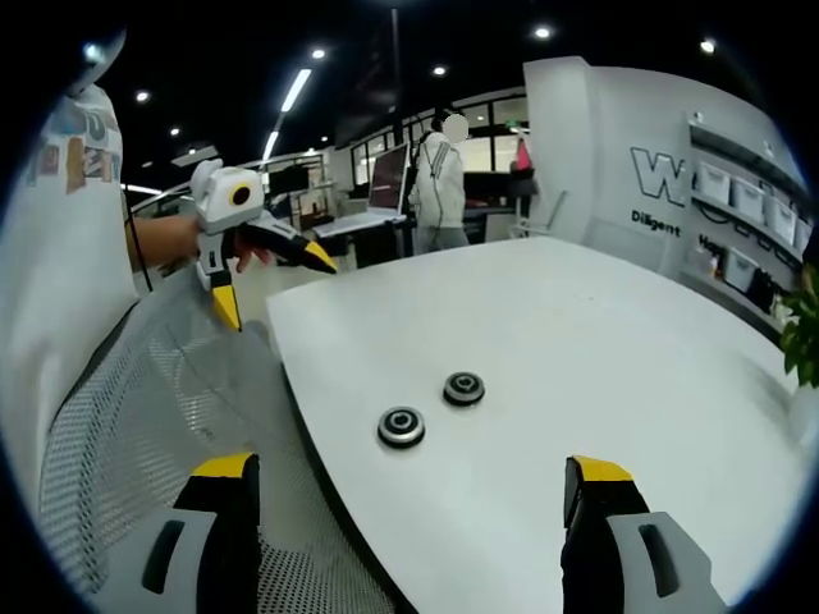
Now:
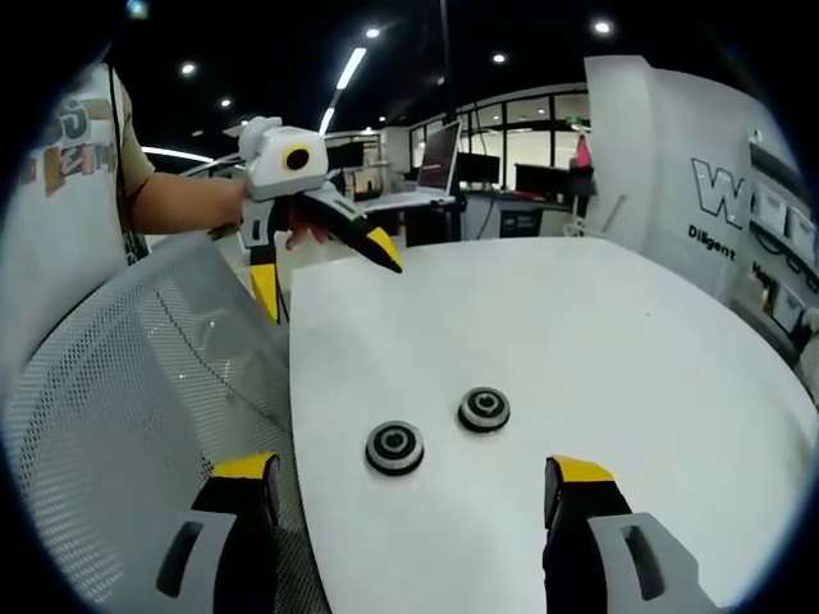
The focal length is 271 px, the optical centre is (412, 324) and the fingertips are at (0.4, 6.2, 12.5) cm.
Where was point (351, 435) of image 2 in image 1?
[361, 420]
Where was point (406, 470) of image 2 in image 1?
[413, 442]
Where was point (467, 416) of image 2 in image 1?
[451, 394]
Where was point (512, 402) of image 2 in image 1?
[485, 381]
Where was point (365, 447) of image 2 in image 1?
[377, 428]
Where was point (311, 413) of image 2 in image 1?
[321, 411]
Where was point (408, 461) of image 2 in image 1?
[414, 435]
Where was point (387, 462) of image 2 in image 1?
[397, 437]
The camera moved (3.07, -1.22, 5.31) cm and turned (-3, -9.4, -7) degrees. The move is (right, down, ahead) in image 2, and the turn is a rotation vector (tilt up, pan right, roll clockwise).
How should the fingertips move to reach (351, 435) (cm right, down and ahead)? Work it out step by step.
Match in image 1: (361, 420)
Lens distortion: small
Without the rotation = (361, 420) rotated by (3, 9.4, 7) degrees = (396, 399)
Parallax in x = 396 − 351 = 45 px
Pixels from centre = 396 − 412 = -16 px
Depth = (focal length × move right − pixels from centre × move ahead) ÷ parallax = (271 × 3.07 − (-16) × 5.31) ÷ 45 = (831.97 − (-84.96)) ÷ 45 = 916.93 ÷ 45 = 20.4 cm
Right of the camera ≈ -5.0 cm
Down from the camera ≈ 9.0 cm
From the fingertips = (right, down, depth) − fingertips = (-5.0, 9.0, 20.4) − (0.4, 6.2, 12.5) = (-5.4, 2.8, 7.9) cm
Between the fingers? no
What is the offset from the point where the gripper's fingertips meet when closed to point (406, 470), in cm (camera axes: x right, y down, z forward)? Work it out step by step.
Match in image 1: (413, 442)
Lens distortion: too large to triangulate
Depth by eye ≈ 17.5 cm
Right of the camera ≈ -0.5 cm
Down from the camera ≈ 10.4 cm
From the fingertips = (right, down, depth) − fingertips = (-0.5, 10.4, 17.5) − (0.4, 6.2, 12.5) = (-0.9, 4.2, 5.0) cm
Between the fingers? no
